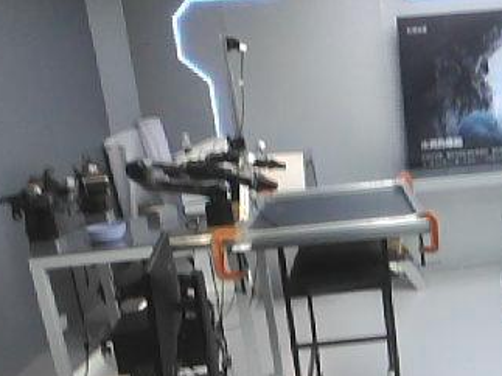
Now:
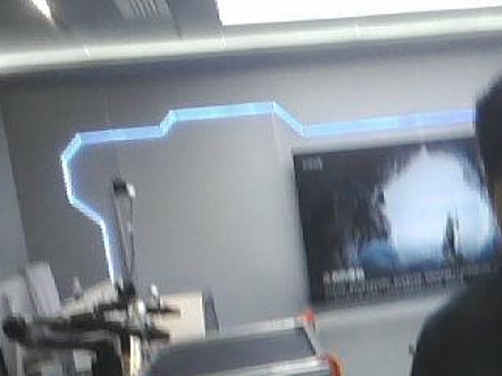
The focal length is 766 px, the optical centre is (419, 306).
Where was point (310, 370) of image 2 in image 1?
[409, 224]
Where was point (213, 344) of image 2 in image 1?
[315, 197]
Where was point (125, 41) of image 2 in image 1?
out of view
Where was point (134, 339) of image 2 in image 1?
[243, 187]
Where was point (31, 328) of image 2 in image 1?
[151, 171]
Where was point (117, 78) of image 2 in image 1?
out of view
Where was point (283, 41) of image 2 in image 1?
out of view
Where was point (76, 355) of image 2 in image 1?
[189, 200]
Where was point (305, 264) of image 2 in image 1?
[404, 130]
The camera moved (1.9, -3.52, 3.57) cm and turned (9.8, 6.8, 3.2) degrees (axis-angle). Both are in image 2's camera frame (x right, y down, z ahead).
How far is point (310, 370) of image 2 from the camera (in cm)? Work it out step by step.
In image 1: (409, 224)
Lens distortion: small
Without the rotation = (409, 224) rotated by (-9.8, -6.8, -3.2) degrees = (317, 359)
Parallax in y = 359 - 370 = -11 px
Pixels from centre = 359 - 306 = 53 px
Depth = (focal length · move down - pixels from centre · move ahead) / parallax = (766 · (-3.52) - 53 · 3.57) / (-11) = (-2696.32 - 189.21) / (-11) = -2885.53 / (-11) = 262.3 cm
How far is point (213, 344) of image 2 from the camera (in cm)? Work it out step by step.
In image 1: (315, 197)
Lens distortion: small
Without the rotation = (315, 197) rotated by (-9.8, -6.8, -3.2) degrees = (219, 336)
Parallax in y = 336 - 344 = -8 px, too small to triangulate
Estimated depth ≈ 335.0 cm
